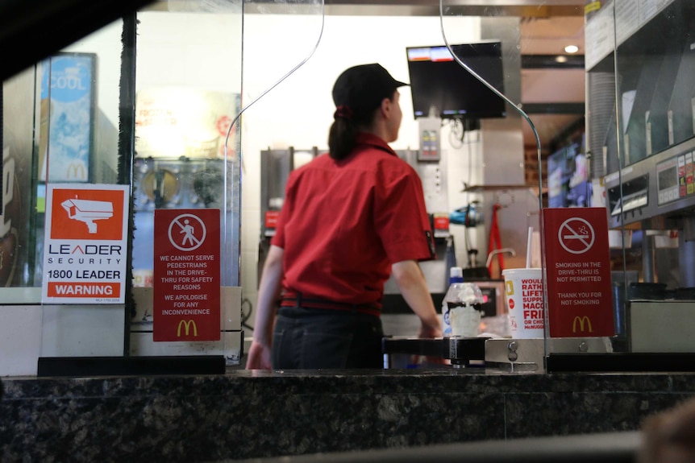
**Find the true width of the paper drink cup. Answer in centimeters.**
8cm

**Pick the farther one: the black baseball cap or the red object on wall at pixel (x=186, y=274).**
the black baseball cap

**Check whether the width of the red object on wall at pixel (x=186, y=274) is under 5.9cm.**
no

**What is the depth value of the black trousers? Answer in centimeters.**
352cm

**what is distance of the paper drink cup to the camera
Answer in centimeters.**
275cm

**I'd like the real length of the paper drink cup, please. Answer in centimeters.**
16cm

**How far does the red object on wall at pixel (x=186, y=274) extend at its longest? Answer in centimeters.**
27cm

